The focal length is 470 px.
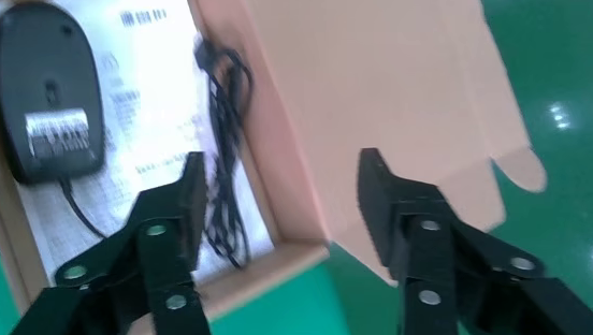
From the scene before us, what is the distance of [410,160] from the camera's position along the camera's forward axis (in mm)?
345

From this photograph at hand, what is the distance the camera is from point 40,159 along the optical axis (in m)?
0.25

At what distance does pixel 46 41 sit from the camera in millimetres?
253

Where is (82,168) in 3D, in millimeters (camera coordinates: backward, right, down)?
(-263, -125, 0)

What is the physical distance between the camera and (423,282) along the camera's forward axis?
0.10 meters

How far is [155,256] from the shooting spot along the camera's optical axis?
0.339ft

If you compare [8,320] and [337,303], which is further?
[337,303]

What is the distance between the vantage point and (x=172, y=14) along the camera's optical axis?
0.33m

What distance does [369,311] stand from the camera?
39.7cm

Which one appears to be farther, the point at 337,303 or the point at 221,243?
the point at 337,303

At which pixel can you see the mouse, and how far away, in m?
(43, 88), 0.250 m

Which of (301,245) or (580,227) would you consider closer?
(301,245)

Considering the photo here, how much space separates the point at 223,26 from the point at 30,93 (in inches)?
5.20

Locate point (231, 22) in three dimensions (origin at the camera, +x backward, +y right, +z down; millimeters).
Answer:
(-307, -44, -97)

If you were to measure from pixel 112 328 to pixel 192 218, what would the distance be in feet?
0.11

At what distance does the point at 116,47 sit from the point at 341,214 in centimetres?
18.5

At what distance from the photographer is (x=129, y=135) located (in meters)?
0.30

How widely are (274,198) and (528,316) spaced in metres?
0.24
